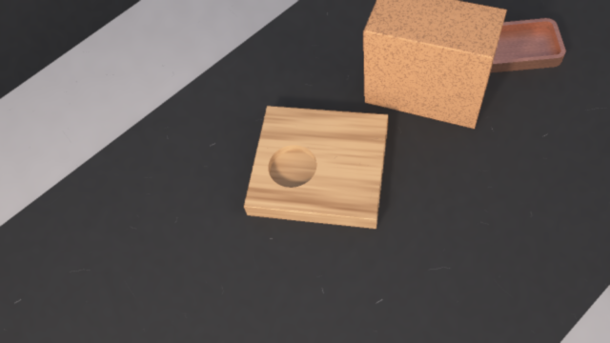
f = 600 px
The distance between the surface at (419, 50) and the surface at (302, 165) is 0.126 metres.
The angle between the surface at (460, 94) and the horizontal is 90 deg.
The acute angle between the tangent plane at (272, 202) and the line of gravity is 90 deg.
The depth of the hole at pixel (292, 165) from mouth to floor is 0.009 metres.
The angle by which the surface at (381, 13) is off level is 0 deg.
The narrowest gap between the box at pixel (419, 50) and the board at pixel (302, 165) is 0.017 metres.
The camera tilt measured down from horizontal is 60 deg.
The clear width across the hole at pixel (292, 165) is 0.038 metres.
